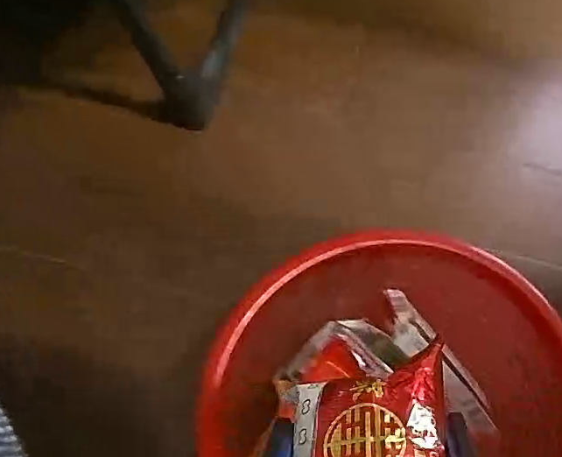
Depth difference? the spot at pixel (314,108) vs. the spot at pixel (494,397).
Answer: About 204 millimetres.
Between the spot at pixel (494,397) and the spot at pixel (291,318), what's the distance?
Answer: About 147 millimetres.
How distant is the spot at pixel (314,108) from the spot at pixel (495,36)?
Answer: About 247 millimetres.
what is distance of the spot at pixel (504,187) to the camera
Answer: About 503 millimetres.
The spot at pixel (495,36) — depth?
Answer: About 579 millimetres.
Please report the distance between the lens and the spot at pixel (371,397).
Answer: About 99 millimetres.
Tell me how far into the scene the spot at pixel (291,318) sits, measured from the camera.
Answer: About 322 millimetres.
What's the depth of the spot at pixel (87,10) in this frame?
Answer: About 585 millimetres.
